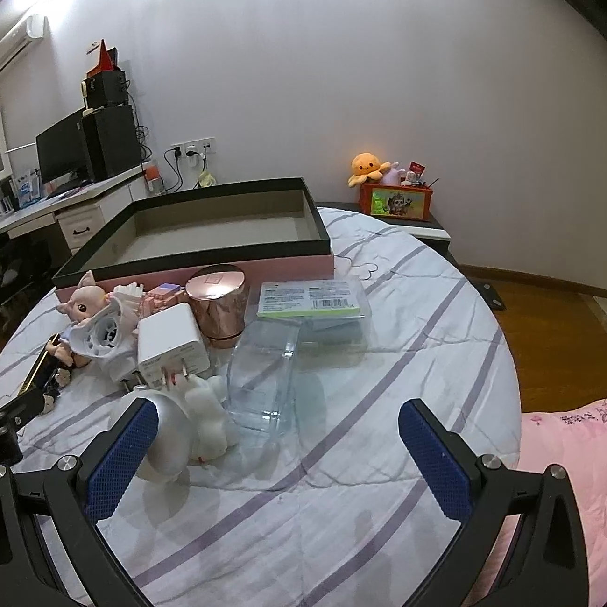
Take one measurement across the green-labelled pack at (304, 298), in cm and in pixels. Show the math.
True size ~ 7.2 cm
Edge pixels: (259, 298), (357, 298)
Size in pixels = 357 - 259 = 98 px
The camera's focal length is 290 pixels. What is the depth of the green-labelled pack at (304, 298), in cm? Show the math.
Distance from the camera = focal length * true size / size in pixels = 290 * 7.2 / 98 = 21.3 cm
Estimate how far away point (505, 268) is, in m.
1.406
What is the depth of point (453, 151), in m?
1.075
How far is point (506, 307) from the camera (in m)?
1.256
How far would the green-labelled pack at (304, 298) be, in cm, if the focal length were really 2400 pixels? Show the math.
Distance from the camera = focal length * true size / size in pixels = 2400 * 7.2 / 98 = 176.3 cm
